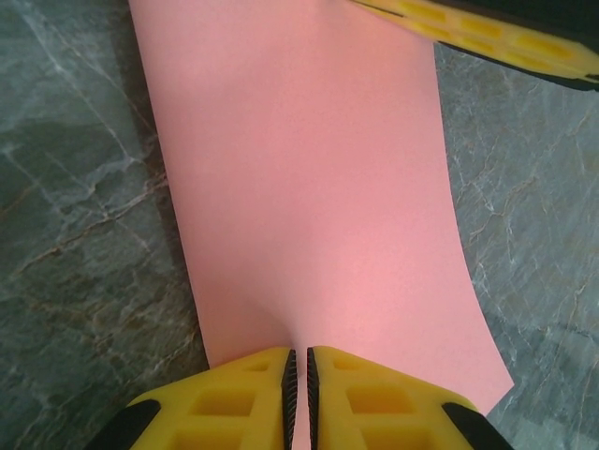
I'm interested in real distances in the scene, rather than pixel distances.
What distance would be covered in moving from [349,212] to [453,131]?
0.053 meters

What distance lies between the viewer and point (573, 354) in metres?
0.210

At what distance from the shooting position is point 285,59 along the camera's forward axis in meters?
0.085

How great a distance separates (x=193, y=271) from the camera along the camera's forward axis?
0.254ft

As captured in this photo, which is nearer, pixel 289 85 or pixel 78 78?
pixel 78 78

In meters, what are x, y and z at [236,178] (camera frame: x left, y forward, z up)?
(0.013, 0.081, 0.010)

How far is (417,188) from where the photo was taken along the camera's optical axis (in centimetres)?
11.6

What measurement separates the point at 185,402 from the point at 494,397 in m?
0.151

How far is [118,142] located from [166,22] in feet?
0.081

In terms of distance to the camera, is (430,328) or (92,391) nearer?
(92,391)

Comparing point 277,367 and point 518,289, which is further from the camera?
point 518,289

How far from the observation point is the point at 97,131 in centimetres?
6.5

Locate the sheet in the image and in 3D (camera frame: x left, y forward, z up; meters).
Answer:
(309, 187), at (-0.004, 0.093, 0.010)

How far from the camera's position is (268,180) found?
3.37 inches

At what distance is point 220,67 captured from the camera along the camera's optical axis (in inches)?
3.01

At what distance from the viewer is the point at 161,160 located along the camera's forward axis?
0.072m

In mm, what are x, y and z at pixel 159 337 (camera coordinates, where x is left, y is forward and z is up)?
(28, 75, -23)
